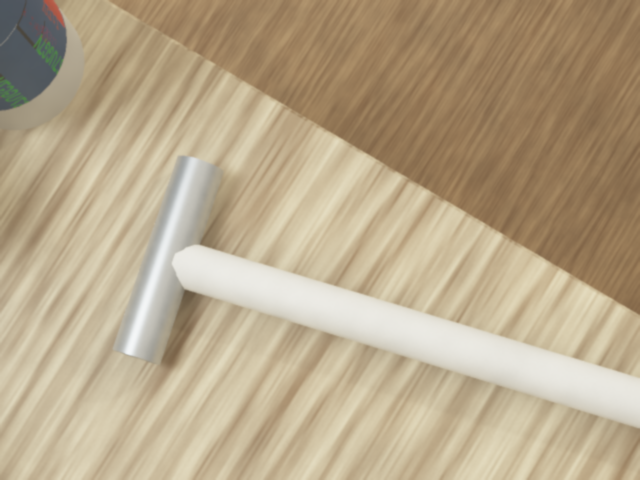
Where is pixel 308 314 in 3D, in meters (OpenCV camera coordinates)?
(-0.006, 0.039, 0.731)

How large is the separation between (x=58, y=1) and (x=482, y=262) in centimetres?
28.2

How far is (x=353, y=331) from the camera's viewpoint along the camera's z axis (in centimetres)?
72.9

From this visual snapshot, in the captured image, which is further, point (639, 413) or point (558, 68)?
point (558, 68)

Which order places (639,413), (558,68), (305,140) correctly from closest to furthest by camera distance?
(639,413)
(305,140)
(558,68)

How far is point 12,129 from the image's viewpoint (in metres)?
0.78

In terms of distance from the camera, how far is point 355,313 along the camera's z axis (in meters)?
0.73

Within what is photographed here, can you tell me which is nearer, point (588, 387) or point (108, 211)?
point (588, 387)

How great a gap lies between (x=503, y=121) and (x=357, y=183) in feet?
2.65

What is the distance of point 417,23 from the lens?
1572 millimetres

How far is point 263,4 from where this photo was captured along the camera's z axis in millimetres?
1589

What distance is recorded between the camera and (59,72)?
748mm

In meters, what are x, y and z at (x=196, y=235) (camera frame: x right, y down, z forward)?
(-0.066, -0.002, 0.746)

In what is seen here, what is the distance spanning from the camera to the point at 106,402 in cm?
75.4

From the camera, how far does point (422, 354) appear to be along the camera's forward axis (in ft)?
2.38

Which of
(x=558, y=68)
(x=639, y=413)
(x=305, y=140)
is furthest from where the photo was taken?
(x=558, y=68)

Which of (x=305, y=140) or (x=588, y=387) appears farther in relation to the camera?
(x=305, y=140)

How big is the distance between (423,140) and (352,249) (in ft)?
2.64

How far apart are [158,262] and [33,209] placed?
0.287 ft

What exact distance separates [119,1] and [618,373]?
102.3 cm

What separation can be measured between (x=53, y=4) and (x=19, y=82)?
0.156 ft

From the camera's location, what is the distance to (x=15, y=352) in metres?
0.76

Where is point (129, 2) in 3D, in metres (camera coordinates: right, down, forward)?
(-0.218, -0.272, 1.601)
